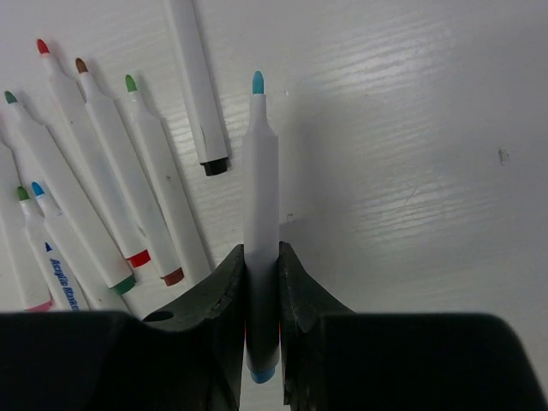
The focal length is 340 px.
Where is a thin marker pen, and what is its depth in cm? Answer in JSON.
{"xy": [101, 109], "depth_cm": 15.2}
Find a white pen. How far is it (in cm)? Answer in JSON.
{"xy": [259, 143], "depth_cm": 10.8}
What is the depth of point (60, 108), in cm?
15.0
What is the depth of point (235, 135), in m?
0.15
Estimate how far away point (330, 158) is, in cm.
14.7
